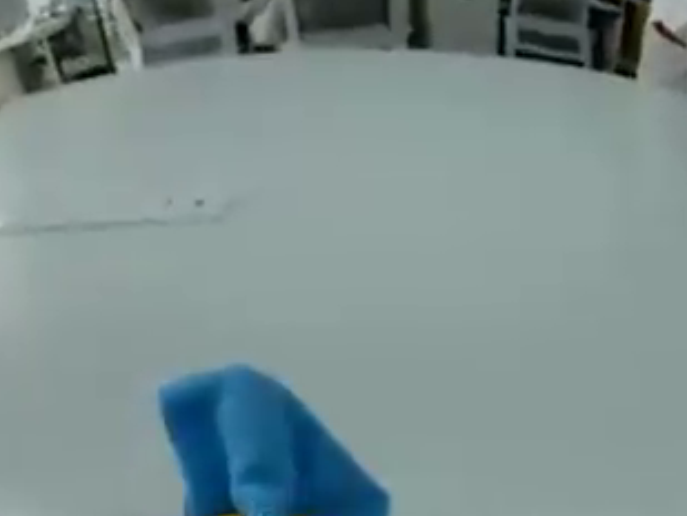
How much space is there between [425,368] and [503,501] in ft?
0.331

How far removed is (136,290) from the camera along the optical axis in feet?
1.166

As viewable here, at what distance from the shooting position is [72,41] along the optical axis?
10.833 ft

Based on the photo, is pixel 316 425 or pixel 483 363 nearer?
pixel 316 425

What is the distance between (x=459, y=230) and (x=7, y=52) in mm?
4252

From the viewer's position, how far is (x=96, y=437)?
0.248 meters

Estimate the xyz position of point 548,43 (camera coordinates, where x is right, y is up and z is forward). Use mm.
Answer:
(1219, 1229, 2317)

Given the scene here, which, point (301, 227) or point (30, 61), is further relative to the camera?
point (30, 61)

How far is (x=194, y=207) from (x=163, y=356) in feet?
0.625

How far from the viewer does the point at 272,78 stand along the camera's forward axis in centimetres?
76.5

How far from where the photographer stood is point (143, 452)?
24.2 centimetres

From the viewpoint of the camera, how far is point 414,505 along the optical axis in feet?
0.730

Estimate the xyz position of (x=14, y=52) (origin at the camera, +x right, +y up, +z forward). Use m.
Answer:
(-2.702, 1.924, 3.061)

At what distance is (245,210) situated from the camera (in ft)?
1.439

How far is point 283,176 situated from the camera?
48.6 cm

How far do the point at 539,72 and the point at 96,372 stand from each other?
0.902 m

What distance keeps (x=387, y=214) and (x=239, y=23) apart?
6.107 feet

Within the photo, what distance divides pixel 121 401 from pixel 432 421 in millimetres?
199

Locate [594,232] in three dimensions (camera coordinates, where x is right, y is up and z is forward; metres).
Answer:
(0.247, 0.031, 0.411)

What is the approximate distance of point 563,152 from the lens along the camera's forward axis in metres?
0.543

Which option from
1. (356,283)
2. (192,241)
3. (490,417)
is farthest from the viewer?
(192,241)

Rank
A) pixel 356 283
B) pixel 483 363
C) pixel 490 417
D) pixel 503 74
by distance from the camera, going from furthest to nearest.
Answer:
pixel 503 74
pixel 356 283
pixel 483 363
pixel 490 417

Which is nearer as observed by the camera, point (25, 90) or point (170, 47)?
point (170, 47)
